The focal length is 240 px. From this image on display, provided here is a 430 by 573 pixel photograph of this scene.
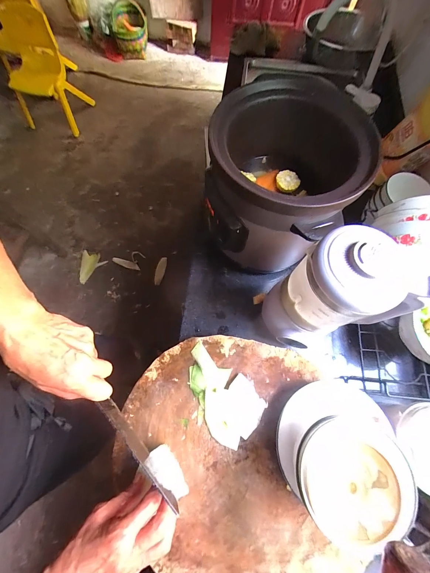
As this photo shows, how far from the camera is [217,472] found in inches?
14.79

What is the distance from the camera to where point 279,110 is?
0.428 meters

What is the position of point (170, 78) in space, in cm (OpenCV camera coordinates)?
(-32.2, -150.4, 172.3)

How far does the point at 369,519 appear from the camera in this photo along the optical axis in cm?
30.1

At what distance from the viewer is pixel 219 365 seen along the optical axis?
1.406 feet

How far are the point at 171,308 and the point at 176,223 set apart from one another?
0.525m

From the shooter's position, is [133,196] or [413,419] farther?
[133,196]

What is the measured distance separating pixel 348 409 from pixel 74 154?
1922 millimetres

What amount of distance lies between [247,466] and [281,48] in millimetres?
1377

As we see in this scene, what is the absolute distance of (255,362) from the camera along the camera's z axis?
0.434m

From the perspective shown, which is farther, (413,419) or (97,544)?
(413,419)

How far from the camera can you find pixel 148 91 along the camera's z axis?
1.871m

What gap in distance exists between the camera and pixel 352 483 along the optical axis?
333 millimetres

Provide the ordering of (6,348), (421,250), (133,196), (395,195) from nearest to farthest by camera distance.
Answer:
(6,348) < (421,250) < (395,195) < (133,196)

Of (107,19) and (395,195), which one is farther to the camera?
(107,19)

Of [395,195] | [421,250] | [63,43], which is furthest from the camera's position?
[63,43]

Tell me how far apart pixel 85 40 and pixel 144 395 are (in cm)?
225.3

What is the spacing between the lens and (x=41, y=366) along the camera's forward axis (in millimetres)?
251

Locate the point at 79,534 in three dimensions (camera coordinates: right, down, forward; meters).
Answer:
(-0.154, 0.281, 0.270)

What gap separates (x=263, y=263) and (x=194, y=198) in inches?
41.17

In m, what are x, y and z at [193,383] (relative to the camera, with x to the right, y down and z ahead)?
(-0.037, 0.168, 0.412)

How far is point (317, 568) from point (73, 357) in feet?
1.474

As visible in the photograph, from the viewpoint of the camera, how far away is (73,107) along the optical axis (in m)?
1.700
